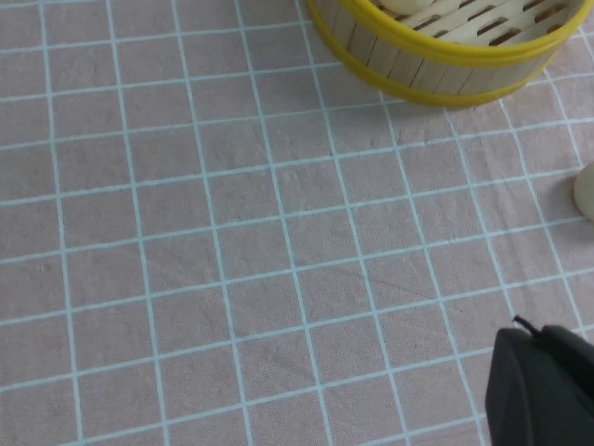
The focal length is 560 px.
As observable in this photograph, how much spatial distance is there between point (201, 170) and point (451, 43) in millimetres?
192

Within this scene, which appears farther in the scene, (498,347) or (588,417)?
(498,347)

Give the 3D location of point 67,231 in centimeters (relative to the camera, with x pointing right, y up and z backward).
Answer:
(-14.7, -0.5, -36.5)

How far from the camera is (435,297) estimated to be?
0.39 m

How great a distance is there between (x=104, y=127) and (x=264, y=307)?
167mm

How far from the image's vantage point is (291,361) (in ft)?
1.17

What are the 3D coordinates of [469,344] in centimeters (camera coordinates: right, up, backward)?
(11.8, -8.3, -38.0)

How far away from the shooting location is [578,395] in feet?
0.29

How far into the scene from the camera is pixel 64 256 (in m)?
0.36

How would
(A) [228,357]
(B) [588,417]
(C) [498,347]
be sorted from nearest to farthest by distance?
(B) [588,417] → (C) [498,347] → (A) [228,357]

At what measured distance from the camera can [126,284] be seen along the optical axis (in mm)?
359

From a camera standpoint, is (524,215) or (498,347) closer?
(498,347)

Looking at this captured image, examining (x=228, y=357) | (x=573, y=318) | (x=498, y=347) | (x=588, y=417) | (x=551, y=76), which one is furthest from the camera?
(x=551, y=76)

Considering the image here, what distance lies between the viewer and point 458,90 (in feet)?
1.38

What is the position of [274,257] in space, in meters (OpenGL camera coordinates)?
(-0.015, -0.023, -0.380)

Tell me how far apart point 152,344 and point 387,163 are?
0.688 feet

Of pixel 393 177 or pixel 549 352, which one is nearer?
pixel 549 352

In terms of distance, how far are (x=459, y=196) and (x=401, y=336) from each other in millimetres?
118

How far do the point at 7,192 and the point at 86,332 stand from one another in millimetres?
107

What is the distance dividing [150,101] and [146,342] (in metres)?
0.17

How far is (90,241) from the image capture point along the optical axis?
366 mm

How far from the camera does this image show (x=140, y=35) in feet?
1.39

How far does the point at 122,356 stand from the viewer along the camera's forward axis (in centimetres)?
34.4
